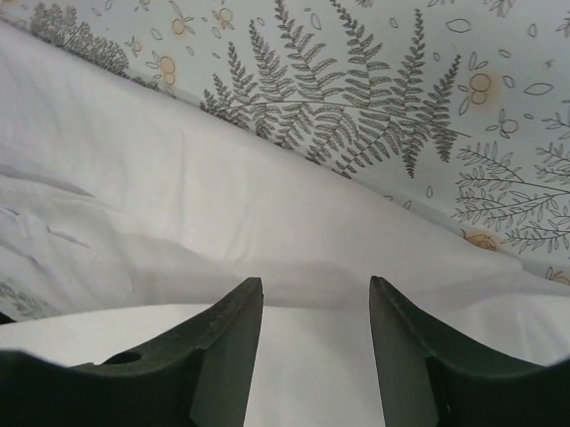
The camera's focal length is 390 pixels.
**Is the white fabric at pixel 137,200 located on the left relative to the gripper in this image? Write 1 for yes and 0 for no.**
1

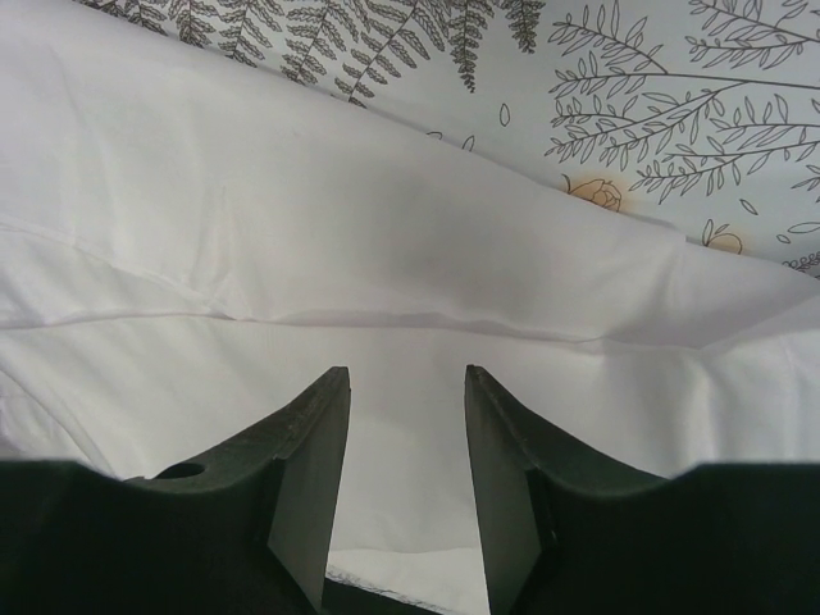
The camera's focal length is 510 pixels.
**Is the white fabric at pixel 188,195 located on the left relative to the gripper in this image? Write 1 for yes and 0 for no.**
1

